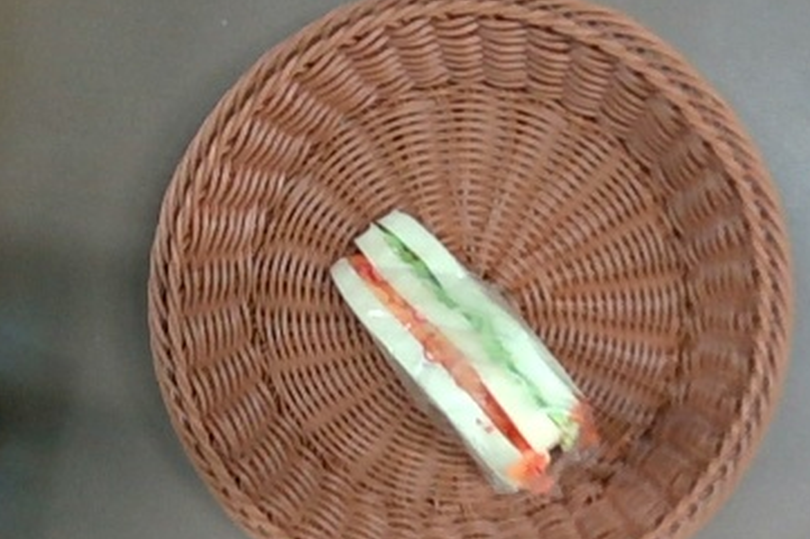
| the sandwich width (real) | 5.0 centimetres |
| the woven basket at (553, 140) to the sandwich at (463, 351) dist | 12.6 centimetres |
| the sandwich z-depth | 36.8 centimetres |
